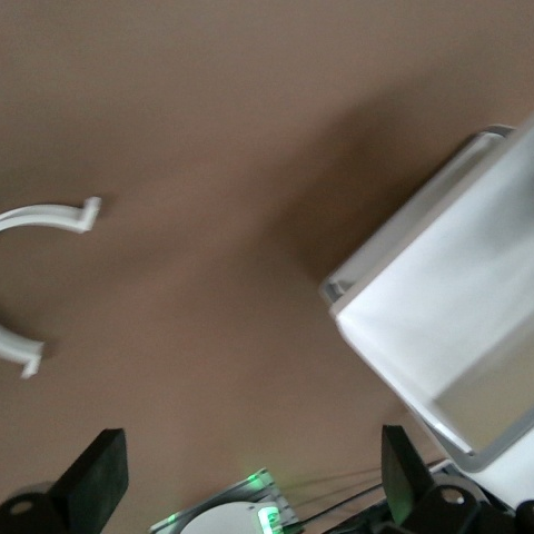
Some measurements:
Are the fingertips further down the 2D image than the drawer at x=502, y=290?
yes

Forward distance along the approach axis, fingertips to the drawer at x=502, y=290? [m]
0.200

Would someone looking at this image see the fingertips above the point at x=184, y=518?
yes

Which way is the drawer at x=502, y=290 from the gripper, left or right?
right

